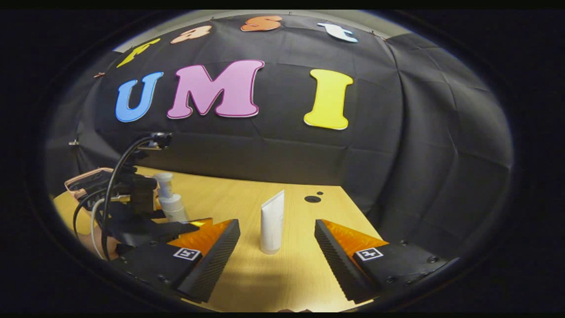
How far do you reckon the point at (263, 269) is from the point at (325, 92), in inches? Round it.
24
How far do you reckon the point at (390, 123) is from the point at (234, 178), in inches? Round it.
29
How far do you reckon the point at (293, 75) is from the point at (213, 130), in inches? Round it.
14
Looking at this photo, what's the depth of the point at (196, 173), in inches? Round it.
23
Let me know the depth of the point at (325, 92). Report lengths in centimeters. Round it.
47
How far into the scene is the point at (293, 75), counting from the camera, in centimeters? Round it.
45
